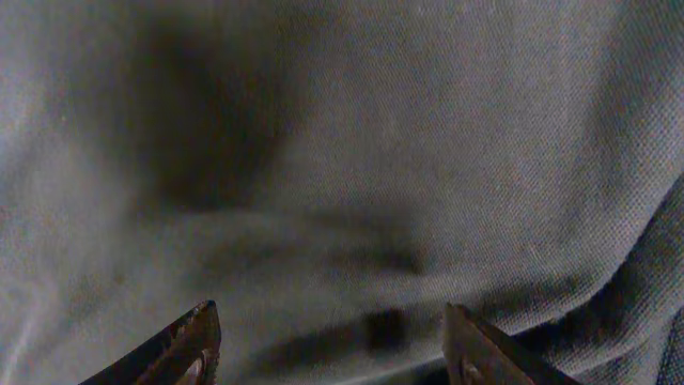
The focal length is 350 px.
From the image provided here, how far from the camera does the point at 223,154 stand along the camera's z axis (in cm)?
13.2

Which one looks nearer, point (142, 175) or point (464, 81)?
point (464, 81)

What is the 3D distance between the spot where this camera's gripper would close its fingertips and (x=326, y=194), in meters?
0.044

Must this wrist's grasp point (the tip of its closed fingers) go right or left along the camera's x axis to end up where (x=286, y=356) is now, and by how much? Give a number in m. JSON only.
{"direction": "left", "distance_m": 0.021}

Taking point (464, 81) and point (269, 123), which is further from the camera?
point (269, 123)

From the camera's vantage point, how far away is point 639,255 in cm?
9.6

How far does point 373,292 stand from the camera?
12.4 centimetres

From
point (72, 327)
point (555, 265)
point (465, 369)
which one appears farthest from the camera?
point (72, 327)

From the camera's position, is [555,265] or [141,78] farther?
[141,78]

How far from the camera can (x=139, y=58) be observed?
13.5cm

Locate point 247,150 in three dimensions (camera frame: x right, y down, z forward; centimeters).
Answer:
(-3.4, -1.5, 12.8)

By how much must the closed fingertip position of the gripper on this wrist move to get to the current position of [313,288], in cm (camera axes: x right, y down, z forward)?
(-0.9, 0.2, 3.7)

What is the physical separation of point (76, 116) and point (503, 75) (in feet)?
0.561

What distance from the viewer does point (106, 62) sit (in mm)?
140

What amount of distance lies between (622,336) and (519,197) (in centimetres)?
5.0

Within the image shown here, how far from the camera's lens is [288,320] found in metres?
0.138

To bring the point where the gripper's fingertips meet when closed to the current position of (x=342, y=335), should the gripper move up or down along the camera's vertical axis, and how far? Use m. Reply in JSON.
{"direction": "down", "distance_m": 0.020}

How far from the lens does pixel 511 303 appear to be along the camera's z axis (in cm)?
10.9

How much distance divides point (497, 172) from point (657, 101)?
4.1 centimetres

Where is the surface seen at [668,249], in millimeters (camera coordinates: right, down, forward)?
(90, 16, 94)

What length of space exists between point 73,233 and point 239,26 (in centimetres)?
13.2

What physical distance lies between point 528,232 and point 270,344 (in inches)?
4.22

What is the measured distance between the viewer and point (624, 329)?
0.100 metres

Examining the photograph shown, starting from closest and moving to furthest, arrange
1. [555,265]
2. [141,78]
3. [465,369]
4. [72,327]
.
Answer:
[465,369], [555,265], [141,78], [72,327]

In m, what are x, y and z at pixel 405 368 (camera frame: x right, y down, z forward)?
(0.024, 0.065, 0.126)

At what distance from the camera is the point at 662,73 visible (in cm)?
8.7
